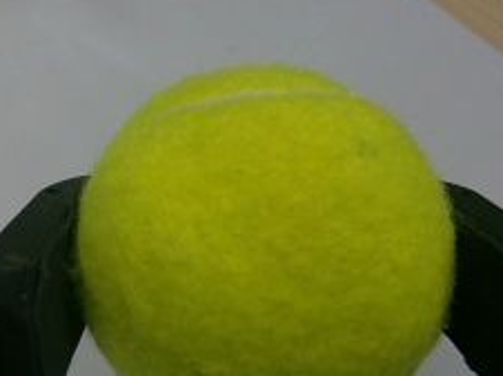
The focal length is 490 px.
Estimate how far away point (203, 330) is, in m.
0.066
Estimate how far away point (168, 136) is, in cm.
7.3
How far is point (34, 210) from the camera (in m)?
0.085
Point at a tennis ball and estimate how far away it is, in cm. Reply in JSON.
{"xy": [263, 230], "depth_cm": 6.6}
